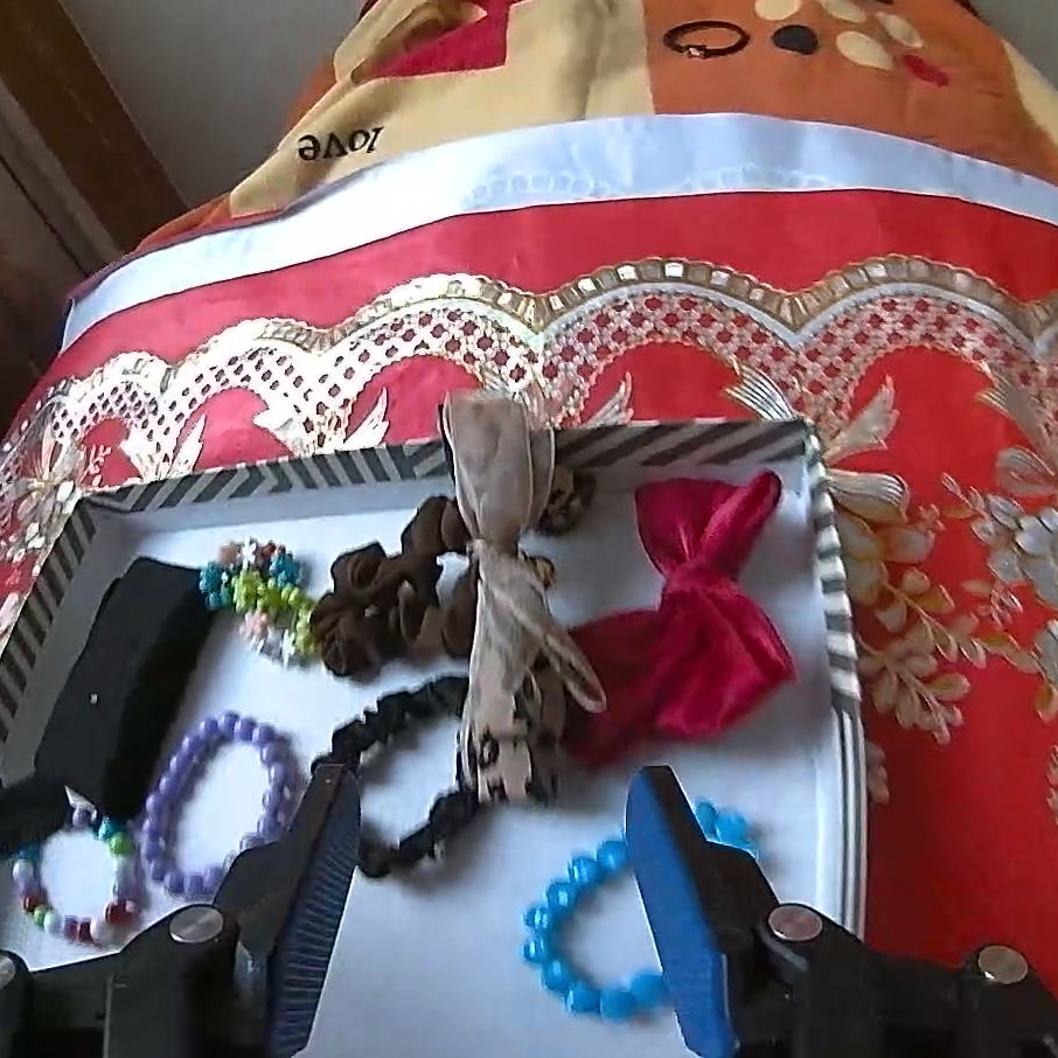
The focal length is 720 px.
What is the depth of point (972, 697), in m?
0.187
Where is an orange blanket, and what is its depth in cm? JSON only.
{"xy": [710, 44], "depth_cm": 30.0}
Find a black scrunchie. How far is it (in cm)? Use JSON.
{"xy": [410, 804], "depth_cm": 22.6}
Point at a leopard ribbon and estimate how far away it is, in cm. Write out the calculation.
Location: (506, 615)
Endpoints: (514, 400), (535, 784)
Span in the image = √((535 - 514)² + (784 - 400)²) = 385 px
Actual span ≈ 11.9 cm
Depth = focal length × actual span / span in the image = 720 × 11.9 / 385 = 22.3 cm
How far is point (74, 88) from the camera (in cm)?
52.4
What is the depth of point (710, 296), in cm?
27.4
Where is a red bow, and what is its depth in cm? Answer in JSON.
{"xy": [698, 641], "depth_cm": 20.1}
